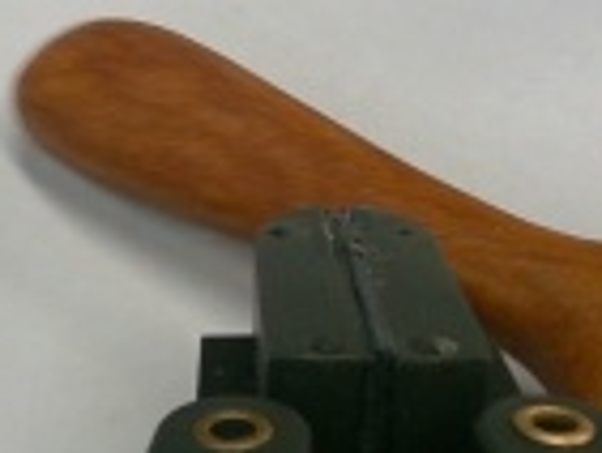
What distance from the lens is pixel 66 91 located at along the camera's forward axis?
0.483ft

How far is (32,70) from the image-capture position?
15.1cm

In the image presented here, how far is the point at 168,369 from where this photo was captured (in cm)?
13.5

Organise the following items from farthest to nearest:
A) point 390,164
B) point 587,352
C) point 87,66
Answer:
1. point 87,66
2. point 390,164
3. point 587,352

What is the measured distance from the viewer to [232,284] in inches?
5.69

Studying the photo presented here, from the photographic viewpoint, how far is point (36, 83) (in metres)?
0.149

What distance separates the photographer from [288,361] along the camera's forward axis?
8.0 cm

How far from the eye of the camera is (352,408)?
3.18 inches

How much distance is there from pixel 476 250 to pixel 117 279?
5.9cm

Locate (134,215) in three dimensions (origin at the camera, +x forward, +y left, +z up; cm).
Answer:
(15.2, 2.7, 0.2)

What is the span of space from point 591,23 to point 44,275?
0.380 ft

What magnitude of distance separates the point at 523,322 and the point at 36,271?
3.05 inches

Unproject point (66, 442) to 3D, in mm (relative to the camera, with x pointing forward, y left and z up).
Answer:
(127, 33, -30)

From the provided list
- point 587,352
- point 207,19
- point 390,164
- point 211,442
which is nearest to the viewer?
point 211,442

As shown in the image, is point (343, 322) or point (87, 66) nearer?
point (343, 322)

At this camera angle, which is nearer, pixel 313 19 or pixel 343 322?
pixel 343 322

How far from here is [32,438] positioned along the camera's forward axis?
0.127 m

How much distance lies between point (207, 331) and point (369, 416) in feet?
0.201

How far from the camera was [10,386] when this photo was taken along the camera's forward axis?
0.132 m

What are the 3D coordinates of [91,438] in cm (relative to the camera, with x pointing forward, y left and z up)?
(12.7, 2.9, -3.0)

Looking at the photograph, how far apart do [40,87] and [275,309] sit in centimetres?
7.7

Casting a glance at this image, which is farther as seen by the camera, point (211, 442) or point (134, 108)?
point (134, 108)
